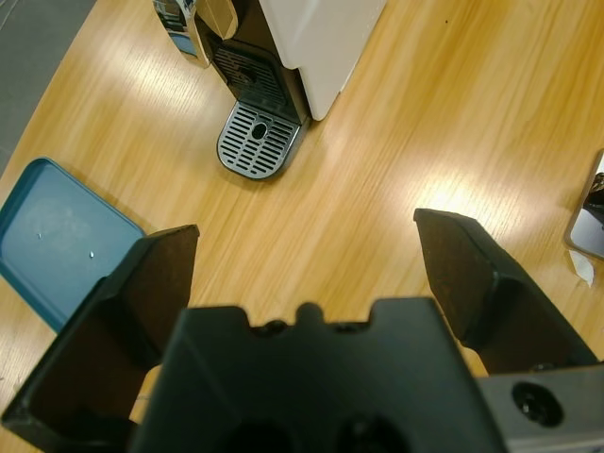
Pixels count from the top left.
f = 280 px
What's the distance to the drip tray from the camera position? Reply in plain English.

The depth is 30.9 cm.

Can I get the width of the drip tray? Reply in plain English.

8.6 cm wide.

